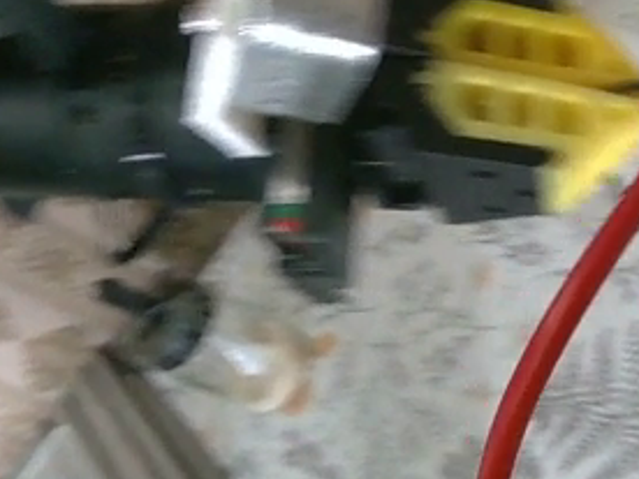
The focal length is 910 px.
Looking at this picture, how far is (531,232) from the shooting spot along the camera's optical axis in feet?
1.799

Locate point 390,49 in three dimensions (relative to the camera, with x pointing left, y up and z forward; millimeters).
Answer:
(-18, 48, 226)

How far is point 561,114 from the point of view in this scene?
22.8cm

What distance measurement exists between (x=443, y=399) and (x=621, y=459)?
0.128m

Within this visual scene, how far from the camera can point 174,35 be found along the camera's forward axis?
0.250 m

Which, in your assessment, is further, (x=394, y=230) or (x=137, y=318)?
(x=394, y=230)

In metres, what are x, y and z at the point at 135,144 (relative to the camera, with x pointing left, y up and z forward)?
(0.048, 0.025, 0.251)

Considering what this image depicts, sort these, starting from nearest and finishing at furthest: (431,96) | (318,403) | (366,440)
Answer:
1. (431,96)
2. (366,440)
3. (318,403)

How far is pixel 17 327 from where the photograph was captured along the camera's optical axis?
0.806m

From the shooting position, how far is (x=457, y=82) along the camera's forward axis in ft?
0.734

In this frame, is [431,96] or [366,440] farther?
[366,440]

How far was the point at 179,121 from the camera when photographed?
244mm

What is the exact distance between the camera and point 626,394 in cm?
45.3

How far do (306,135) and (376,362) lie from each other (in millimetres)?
389

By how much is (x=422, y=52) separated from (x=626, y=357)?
11.59 inches

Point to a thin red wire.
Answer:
[607, 248]

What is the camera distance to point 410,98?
22.5cm

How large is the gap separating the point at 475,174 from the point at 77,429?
65.1 centimetres
